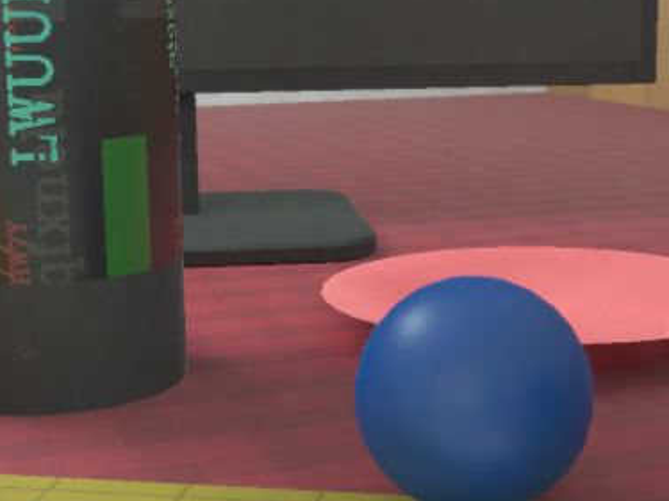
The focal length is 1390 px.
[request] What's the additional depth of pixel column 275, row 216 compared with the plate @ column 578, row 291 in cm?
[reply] Roughly 16.0 centimeters.
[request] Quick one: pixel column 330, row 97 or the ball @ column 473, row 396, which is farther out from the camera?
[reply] pixel column 330, row 97
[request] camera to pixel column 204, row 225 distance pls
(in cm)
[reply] Looks like 68.0 centimeters.
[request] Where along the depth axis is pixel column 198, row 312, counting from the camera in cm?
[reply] 54.2 centimeters from the camera.
